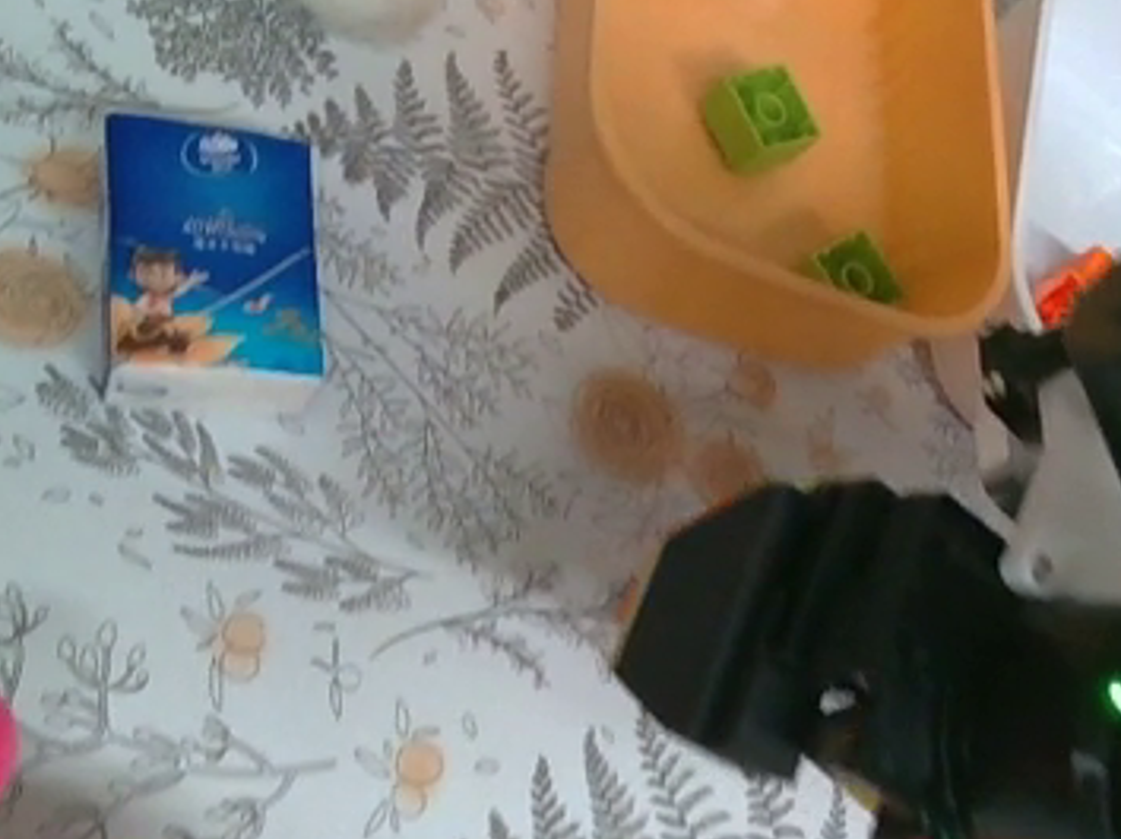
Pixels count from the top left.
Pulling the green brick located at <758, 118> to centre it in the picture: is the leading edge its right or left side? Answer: left
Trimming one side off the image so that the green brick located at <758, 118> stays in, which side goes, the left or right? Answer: left
